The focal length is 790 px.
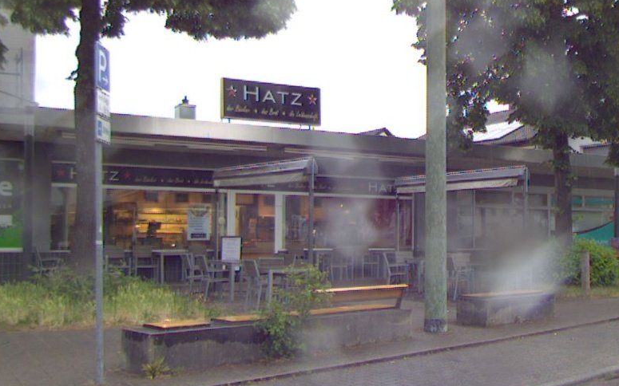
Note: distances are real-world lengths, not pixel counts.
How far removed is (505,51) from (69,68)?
9.34 metres

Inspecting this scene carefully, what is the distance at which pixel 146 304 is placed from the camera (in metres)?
13.2

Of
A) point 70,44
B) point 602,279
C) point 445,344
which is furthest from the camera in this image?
point 602,279

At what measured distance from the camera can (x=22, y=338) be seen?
10302 millimetres

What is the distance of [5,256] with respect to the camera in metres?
19.0

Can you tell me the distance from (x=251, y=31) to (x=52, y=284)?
17.3 ft

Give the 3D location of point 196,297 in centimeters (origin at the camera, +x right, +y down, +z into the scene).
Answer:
(-202, 185, 1461)

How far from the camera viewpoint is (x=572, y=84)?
19.0 m

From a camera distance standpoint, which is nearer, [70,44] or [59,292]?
[59,292]

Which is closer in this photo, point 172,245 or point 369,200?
point 172,245

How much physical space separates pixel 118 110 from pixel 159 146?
6.85 feet

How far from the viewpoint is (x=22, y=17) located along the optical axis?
11.7 meters

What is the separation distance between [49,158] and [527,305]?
40.0 ft

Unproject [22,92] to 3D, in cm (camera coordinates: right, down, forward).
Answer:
(-655, -221, 1896)

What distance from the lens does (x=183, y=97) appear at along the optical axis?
27.5m

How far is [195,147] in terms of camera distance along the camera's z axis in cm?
2111

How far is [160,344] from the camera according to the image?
8.24 meters

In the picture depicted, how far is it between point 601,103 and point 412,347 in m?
11.6

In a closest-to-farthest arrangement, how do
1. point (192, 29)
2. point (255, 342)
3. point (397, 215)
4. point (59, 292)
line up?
point (255, 342) < point (59, 292) < point (192, 29) < point (397, 215)

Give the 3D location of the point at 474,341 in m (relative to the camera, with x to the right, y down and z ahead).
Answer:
(2.19, 1.89, 10.20)

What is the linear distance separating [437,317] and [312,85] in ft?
36.6

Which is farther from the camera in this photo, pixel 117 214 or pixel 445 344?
pixel 117 214

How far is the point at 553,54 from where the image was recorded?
18899 millimetres
